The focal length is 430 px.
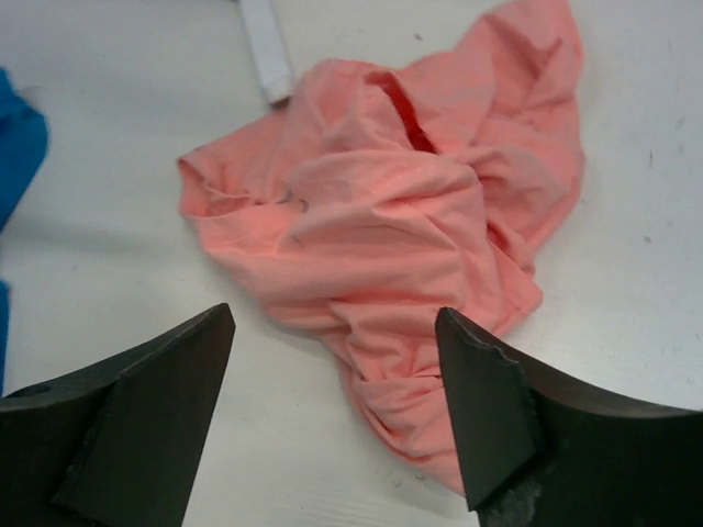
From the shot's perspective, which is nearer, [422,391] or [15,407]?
[15,407]

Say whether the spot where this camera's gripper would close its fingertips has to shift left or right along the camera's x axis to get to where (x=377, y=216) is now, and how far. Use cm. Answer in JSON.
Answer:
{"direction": "right", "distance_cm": 2.1}

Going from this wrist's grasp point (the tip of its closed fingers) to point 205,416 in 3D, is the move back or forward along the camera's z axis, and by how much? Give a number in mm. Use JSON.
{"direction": "back", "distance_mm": 23}

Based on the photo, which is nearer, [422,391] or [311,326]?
[422,391]

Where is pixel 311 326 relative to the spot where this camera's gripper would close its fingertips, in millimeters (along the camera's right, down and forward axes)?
(-21, 22, 146)

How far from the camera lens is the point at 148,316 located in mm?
347

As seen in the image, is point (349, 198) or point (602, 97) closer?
point (349, 198)

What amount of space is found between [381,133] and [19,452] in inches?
9.14

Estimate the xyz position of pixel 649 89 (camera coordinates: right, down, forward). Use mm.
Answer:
(249, -151, 355)

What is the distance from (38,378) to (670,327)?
475 mm

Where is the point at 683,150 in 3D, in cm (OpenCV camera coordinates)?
(26.0, -9.3, 33.3)

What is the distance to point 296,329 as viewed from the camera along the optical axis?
327mm

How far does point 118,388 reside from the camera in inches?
3.14

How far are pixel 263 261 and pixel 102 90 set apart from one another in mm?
299

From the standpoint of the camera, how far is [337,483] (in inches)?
11.30

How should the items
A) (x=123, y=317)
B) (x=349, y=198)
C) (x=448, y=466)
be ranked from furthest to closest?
1. (x=123, y=317)
2. (x=349, y=198)
3. (x=448, y=466)

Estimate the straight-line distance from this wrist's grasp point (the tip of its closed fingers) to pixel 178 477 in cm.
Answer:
6.7

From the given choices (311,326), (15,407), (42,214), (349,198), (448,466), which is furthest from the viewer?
(42,214)

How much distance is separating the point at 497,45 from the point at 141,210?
34.3cm

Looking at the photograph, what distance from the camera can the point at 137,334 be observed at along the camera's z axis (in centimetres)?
34.3

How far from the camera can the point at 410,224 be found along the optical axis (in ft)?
0.800

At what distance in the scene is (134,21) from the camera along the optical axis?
1.532 ft

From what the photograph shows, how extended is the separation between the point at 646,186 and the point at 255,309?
1.040 feet

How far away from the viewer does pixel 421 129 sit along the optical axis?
0.895ft

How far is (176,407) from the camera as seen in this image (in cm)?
10.4

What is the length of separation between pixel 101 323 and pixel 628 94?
18.79 inches

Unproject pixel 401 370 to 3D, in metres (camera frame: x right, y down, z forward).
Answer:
(0.030, 0.060, 0.256)
